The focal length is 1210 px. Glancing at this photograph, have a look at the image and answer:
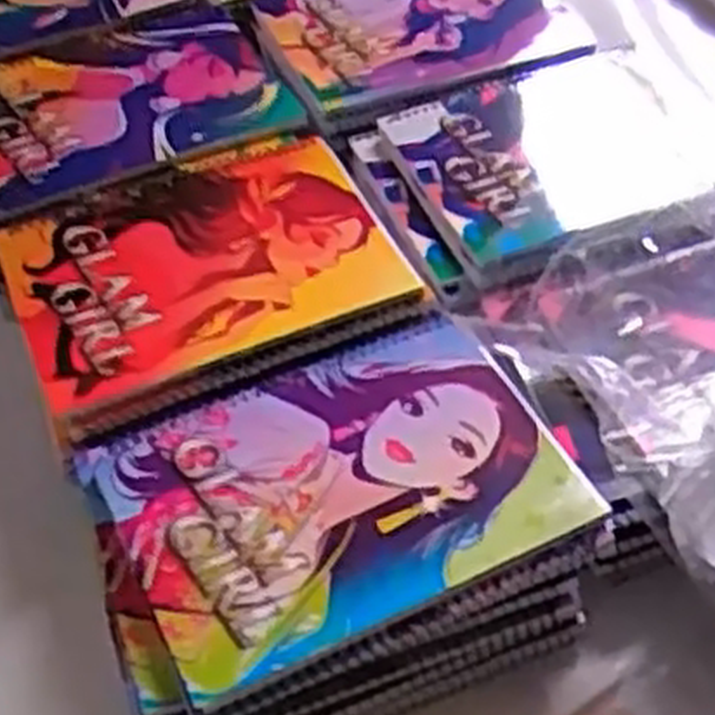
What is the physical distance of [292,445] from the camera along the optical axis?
22.84 inches

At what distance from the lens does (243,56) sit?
2.578ft

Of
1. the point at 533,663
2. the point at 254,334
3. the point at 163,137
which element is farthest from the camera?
the point at 163,137

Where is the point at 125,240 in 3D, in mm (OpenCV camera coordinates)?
(-127, -65, 674)

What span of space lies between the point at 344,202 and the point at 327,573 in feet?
0.79

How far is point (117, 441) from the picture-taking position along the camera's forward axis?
1.922 feet

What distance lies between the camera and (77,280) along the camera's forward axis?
2.150ft

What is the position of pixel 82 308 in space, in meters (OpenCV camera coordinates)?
(-0.144, -0.027, 0.646)

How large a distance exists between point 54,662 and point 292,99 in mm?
367

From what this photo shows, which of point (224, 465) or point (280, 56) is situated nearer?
point (224, 465)

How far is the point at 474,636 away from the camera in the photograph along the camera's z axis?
539 millimetres

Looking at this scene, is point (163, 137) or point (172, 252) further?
point (163, 137)

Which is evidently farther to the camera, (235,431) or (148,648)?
(235,431)

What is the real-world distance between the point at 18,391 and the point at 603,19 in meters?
0.54

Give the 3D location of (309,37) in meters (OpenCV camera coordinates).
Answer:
(-0.032, -0.213, 0.797)

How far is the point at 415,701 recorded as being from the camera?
21.52 inches

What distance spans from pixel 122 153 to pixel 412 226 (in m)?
0.18

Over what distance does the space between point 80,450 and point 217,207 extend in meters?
0.17

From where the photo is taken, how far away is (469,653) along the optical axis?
54.4cm

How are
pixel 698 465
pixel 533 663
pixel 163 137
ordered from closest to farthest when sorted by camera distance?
pixel 698 465 < pixel 533 663 < pixel 163 137

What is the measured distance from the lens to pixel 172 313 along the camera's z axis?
64.0 cm

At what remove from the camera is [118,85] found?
2.548 ft

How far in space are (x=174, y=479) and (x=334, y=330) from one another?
0.12 meters
